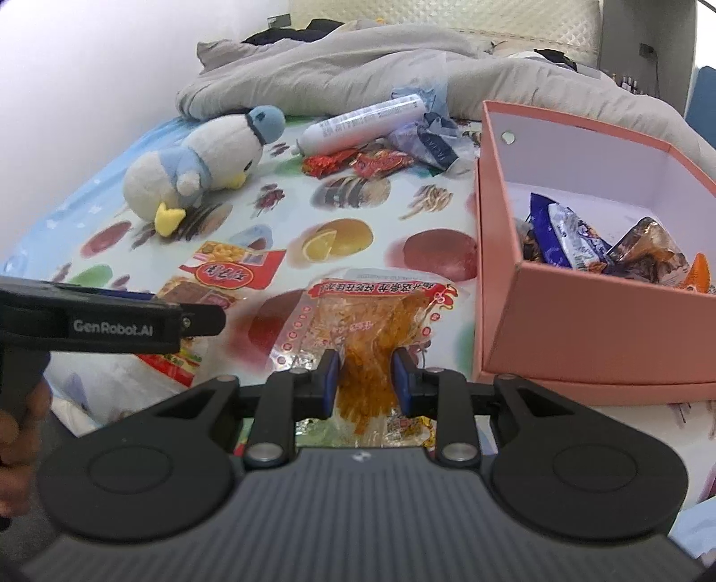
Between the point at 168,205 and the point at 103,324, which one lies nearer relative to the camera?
the point at 103,324

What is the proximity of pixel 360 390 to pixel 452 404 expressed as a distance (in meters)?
0.066

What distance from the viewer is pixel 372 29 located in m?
0.682

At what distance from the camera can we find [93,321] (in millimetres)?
90

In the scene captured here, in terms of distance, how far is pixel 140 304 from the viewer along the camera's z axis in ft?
0.357

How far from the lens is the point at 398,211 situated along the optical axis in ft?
1.281

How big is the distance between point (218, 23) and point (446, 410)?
7.853 feet

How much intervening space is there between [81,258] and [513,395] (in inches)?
22.73

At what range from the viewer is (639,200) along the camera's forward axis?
365mm

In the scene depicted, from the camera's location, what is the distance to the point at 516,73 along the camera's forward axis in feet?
1.857

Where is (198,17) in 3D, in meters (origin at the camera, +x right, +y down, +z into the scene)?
(-0.975, -1.541, 1.339)

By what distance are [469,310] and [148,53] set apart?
1833 mm

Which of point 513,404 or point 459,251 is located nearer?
point 513,404

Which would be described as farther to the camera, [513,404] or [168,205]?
[168,205]

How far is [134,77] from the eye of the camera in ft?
3.572

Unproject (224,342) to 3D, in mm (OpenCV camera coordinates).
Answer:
(-116, 55, 259)

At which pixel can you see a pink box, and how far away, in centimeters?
(582,331), 14.3 centimeters

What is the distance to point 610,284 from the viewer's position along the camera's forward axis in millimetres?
121
